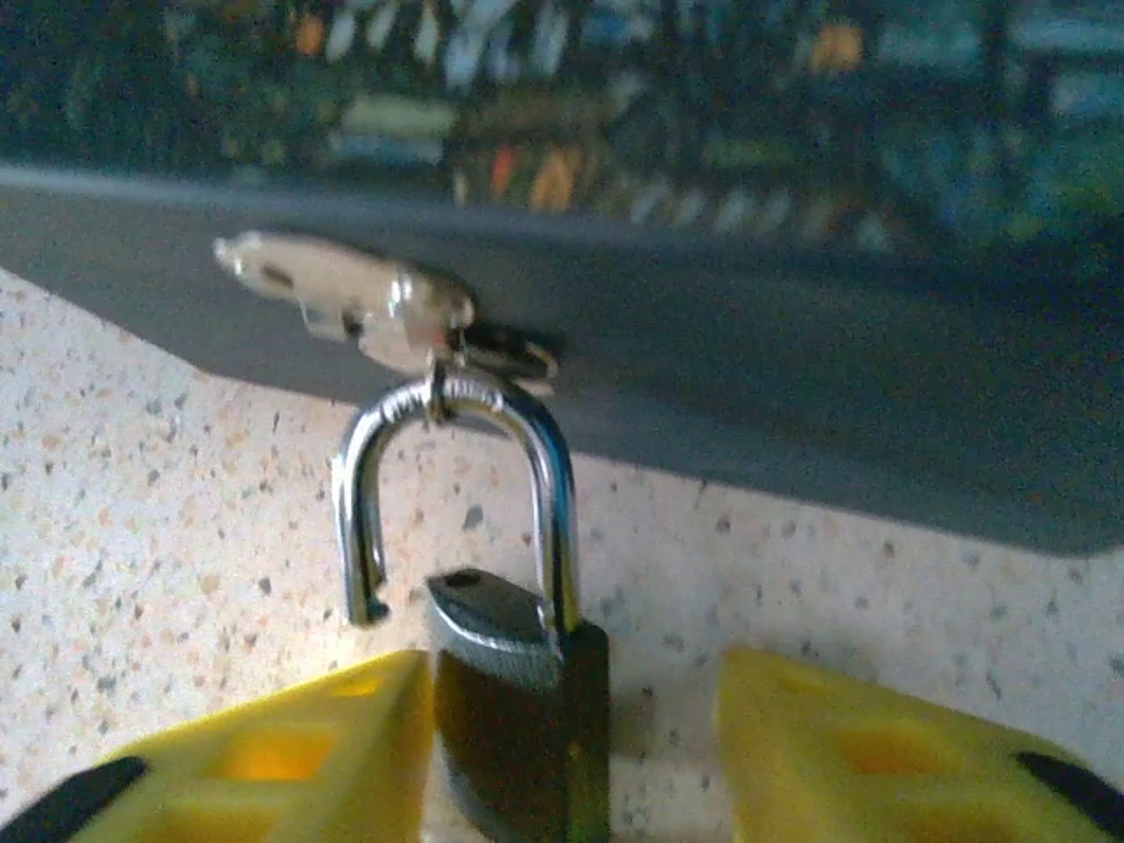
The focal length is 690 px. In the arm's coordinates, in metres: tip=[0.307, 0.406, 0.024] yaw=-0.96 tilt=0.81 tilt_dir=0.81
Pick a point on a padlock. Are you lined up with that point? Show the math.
Padlock: pixel (518, 719)
Where the gripper would land if lowered vertically: (574, 683)
Offset right in the picture ≈ -0.004 m
Offset up in the picture ≈ -0.004 m
Picture right, in the arm's axes = (cos(yaw), sin(yaw)) = (cos(-0.96), sin(-0.96)) = (0.574, -0.819)
Picture up, in the arm's axes = (-sin(yaw), cos(yaw)) = (0.819, 0.574)
Move = offset right × picture right + offset up × picture up = -0.004 × (0.574, -0.819) + (-0.004) × (0.819, 0.574) = (-0.006, 0.001) m
Target = tip + move = (0.307, 0.406) + (-0.006, 0.001) = (0.301, 0.407) m
Length of the move = √((-0.006)² + 0.001²) = 0.006 m
Lined up (within 0.02 m)? 0.006 < 0.02, so yes
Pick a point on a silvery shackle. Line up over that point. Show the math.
Silvery shackle: pixel (448, 476)
Where the gripper would land if lowered vertically: (574, 683)
Offset right in the picture ≈ -0.024 m
Offset up in the picture ≈ 0.034 m
Picture right, in the arm's axes = (cos(yaw), sin(yaw)) = (cos(-0.96), sin(-0.96)) = (0.574, -0.819)
Picture up, in the arm's axes = (-sin(yaw), cos(yaw)) = (0.819, 0.574)
Move = offset right × picture right + offset up × picture up = -0.024 × (0.574, -0.819) + 0.034 × (0.819, 0.574) = (0.014, 0.039) m
Target = tip + move = (0.307, 0.406) + (0.014, 0.039) = (0.321, 0.445) m
Length of the move = √(0.014² + 0.039²) = 0.041 m
Already lined up (within 0.02 m)? 0.041 ≥ 0.02, so no
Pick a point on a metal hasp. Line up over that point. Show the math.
Metal hasp: pixel (352, 297)
Where the gripper would land if lowered vertically: (574, 683)
Offset right in the picture ≈ -0.011 m
Offset up in the picture ≈ 0.036 m
Picture right, in the arm's axes = (cos(yaw), sin(yaw)) = (cos(-0.96), sin(-0.96)) = (0.574, -0.819)
Picture up, in the arm's axes = (-sin(yaw), cos(yaw)) = (0.819, 0.574)
Move = offset right × picture right + offset up × picture up = -0.011 × (0.574, -0.819) + 0.036 × (0.819, 0.574) = (0.023, 0.030) m
Target = tip + move = (0.307, 0.406) + (0.023, 0.030) = (0.330, 0.436) m
Length of the move = √(0.023² + 0.030²) = 0.038 m
Already lined up (within 0.02 m)? 0.038 ≥ 0.02, so no
